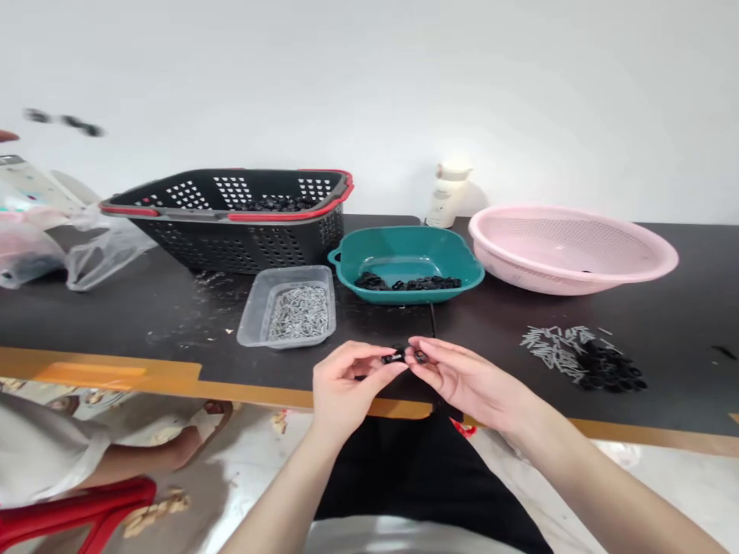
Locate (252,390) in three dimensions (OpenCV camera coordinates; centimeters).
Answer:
(-13.8, 17.8, 28.9)

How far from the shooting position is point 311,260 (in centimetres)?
41.3

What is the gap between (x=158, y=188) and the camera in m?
0.435

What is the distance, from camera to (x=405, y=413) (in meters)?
0.271

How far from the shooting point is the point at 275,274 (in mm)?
400

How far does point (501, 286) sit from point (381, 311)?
0.240 meters

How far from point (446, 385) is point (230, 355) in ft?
0.928

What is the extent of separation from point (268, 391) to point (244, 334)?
0.308 ft

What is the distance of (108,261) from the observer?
1.501 feet

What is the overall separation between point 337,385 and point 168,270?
47.2cm

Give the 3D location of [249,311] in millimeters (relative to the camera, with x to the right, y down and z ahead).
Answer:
(-161, 61, 327)

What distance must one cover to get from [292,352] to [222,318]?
0.459 feet

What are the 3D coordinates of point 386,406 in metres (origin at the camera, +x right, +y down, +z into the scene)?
(0.019, 0.191, 0.275)

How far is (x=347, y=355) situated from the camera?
231 mm

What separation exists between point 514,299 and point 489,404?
0.303 meters

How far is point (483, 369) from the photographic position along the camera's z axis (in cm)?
22.8

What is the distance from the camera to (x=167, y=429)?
0.857 meters

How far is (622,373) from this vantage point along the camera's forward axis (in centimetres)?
30.1
